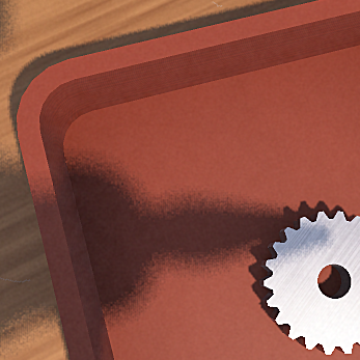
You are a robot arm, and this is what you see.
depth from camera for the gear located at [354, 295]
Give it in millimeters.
209 mm
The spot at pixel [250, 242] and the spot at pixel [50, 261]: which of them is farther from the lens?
the spot at pixel [250, 242]
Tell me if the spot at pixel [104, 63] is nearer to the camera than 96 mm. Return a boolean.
false
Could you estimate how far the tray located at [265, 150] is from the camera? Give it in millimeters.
232 mm
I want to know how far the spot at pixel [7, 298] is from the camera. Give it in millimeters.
226 mm
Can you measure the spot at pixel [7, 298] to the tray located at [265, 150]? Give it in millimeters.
123 mm
